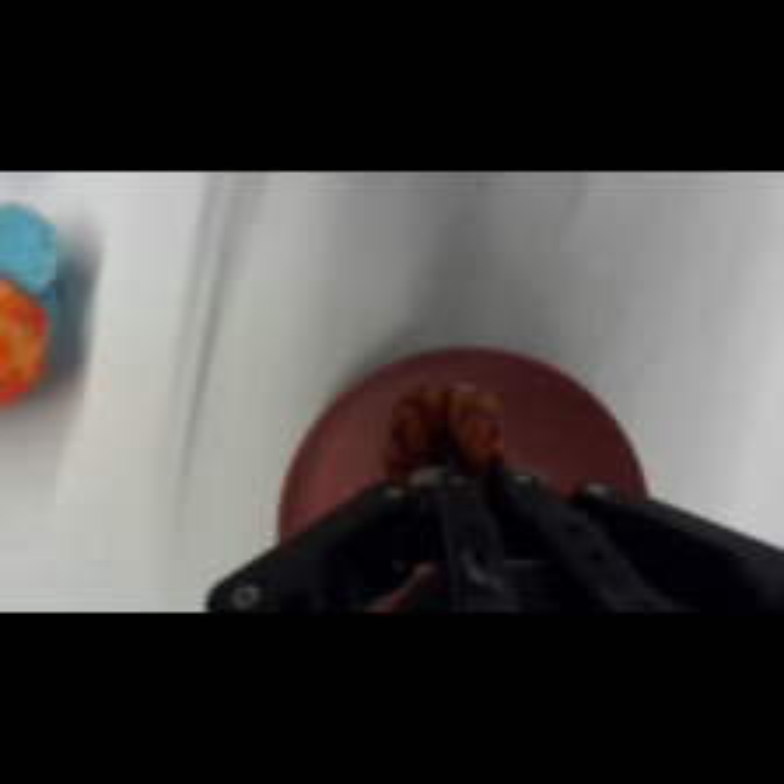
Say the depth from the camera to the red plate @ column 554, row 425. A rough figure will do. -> 217 mm
